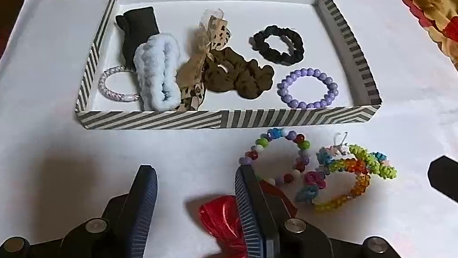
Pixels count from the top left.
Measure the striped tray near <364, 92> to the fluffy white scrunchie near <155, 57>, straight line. 9.7 inches
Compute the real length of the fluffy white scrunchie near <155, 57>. 3.1 inches
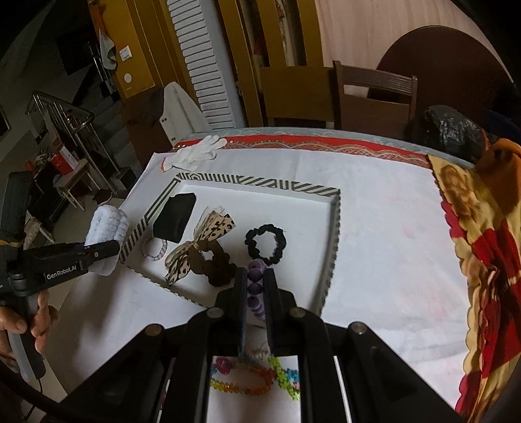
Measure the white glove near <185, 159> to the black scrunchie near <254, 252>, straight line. 13.8 inches
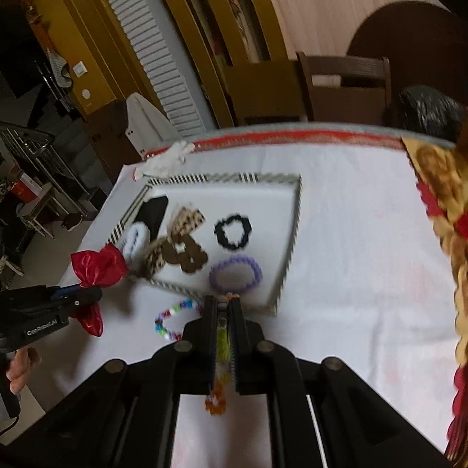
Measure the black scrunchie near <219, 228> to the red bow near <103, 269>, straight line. 7.5 inches
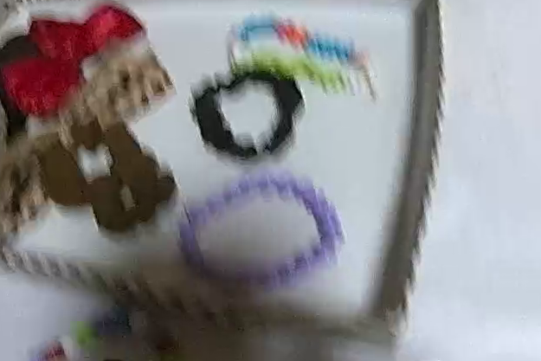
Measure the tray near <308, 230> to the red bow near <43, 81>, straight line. 7.6 inches
